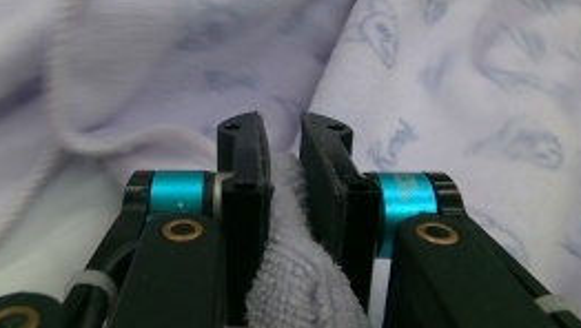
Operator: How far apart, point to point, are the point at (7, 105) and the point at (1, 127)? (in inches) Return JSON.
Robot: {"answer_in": 0.3}
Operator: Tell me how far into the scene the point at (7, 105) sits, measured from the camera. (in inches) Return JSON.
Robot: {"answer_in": 5.6}
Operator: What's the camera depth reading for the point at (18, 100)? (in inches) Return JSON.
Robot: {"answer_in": 5.7}
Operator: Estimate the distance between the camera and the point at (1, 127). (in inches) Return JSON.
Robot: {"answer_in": 5.6}
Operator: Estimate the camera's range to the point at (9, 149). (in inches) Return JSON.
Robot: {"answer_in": 5.6}
